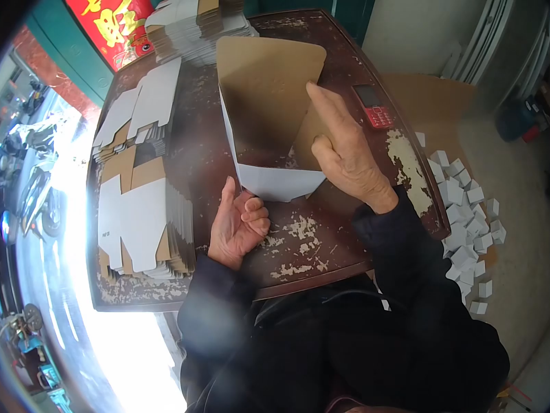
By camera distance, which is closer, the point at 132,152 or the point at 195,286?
the point at 195,286

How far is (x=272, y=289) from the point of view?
13.67 inches

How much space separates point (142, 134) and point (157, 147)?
0.05 meters

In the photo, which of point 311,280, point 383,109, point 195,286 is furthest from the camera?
point 383,109

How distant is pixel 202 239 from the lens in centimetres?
38.9

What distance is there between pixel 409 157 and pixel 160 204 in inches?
19.57

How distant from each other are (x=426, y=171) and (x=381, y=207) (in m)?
0.25

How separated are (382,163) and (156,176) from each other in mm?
433

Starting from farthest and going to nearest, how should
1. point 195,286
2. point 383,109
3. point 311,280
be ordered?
point 383,109
point 311,280
point 195,286

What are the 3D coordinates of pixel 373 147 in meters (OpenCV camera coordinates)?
(0.207, -0.126, 0.401)

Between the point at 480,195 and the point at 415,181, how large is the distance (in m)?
1.11

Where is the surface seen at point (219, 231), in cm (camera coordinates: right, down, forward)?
(-8.2, 3.6, 30.5)

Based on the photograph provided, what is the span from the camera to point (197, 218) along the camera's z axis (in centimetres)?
39.3

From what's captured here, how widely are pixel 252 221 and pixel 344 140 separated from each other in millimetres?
171

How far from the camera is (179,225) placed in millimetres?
335

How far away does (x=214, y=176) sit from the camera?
0.41m

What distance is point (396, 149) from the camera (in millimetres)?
394

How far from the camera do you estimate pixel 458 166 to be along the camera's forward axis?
97.3 cm

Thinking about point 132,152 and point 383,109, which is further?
point 383,109

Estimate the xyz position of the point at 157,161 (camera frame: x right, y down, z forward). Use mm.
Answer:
(-213, -79, 335)

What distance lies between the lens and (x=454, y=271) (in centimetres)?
70.6

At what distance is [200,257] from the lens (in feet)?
1.02
